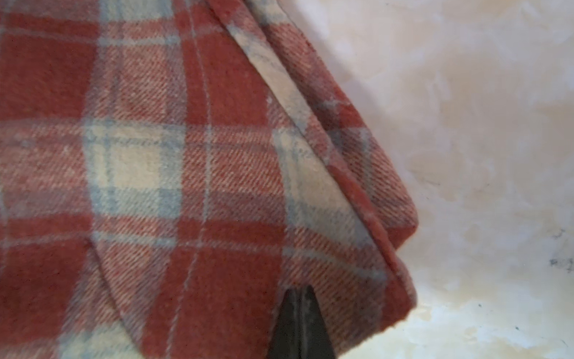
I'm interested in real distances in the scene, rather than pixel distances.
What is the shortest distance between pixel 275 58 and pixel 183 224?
0.080m

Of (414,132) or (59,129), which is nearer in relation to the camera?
(59,129)

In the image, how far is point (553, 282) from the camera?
13.5 cm

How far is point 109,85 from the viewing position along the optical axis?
0.110 metres

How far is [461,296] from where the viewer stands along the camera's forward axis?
0.137m

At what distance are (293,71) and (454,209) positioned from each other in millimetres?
114

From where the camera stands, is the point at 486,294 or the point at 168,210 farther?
the point at 486,294

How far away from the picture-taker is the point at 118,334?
10.9cm

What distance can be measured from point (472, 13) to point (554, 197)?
109 millimetres

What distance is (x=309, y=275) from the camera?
106 mm

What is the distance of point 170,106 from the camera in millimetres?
110

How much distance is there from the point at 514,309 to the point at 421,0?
17.2 centimetres

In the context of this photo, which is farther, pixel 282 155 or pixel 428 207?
pixel 428 207

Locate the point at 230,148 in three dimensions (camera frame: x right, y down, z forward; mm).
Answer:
(-25, -13, 110)

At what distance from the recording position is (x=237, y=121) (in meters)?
0.109

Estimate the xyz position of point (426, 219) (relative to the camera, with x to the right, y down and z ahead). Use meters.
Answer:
(0.079, 0.021, 0.135)

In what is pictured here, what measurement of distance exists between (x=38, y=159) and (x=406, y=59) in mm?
183

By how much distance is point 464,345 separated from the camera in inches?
5.45

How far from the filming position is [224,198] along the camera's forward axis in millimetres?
111

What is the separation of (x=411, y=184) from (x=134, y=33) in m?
0.156

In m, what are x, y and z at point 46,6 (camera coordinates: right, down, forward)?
(-0.110, -0.074, 0.112)
